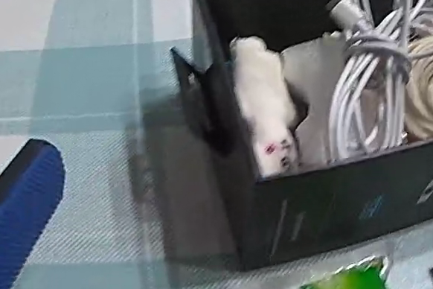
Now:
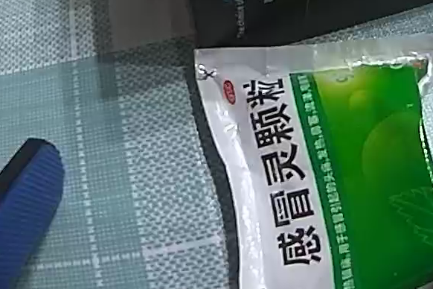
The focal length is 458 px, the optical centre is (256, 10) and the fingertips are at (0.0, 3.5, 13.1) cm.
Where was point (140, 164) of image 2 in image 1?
out of view
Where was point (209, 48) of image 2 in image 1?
[249, 271]
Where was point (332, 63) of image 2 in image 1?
[330, 275]
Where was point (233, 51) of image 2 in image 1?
[266, 275]
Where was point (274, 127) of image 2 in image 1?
out of view
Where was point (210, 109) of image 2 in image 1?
out of view
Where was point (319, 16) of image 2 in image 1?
[323, 243]
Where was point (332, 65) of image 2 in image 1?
[330, 276]
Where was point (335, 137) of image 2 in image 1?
out of view
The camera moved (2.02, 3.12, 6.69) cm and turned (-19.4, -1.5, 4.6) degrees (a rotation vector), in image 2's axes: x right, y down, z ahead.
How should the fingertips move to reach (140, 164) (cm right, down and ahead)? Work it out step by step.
In image 1: out of view, so can't triangulate
Depth ≈ 11.3 cm
Right of the camera ≈ -3.0 cm
Down from the camera ≈ 4.1 cm
From the fingertips = (right, down, depth) − fingertips = (-3.0, 4.1, 11.3) − (0.0, 3.5, 13.1) = (-3.0, 0.6, -1.8) cm
If I closed now, would that point be between the fingertips? maybe
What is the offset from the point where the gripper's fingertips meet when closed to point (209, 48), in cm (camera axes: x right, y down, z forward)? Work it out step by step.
In image 1: (249, 271)
Lens distortion: significant, but it mostly cancels in the depth
Corrected for the turn = (249, 271) rotated by (19.4, 1.5, -4.6) degrees = (274, 93)
Shift in x = 274 − 209 = 65 px
Pixels from centre = 274 − 256 = 18 px
Depth = (focal length × move right − pixels from centre × move ahead) ÷ shift = (458 × 2.02 − 18 × 6.69) ÷ 65 = (925.16 − 120.42) ÷ 65 = 804.74 ÷ 65 = 12.4 cm
Right of the camera = (x − centre x) × depth ÷ focal length = (209 − 256) × 12.4 ÷ 458 = -1.3 cm
Down from the camera = (y − centre y) × depth ÷ focal length = (48 − 10) × 12.4 ÷ 458 = 1.0 cm
From the fingertips = (right, down, depth) − fingertips = (-1.3, 1.0, 12.4) − (0.0, 3.5, 13.1) = (-1.3, -2.5, -0.7) cm
If I closed now, would that point be between the fingertips? no
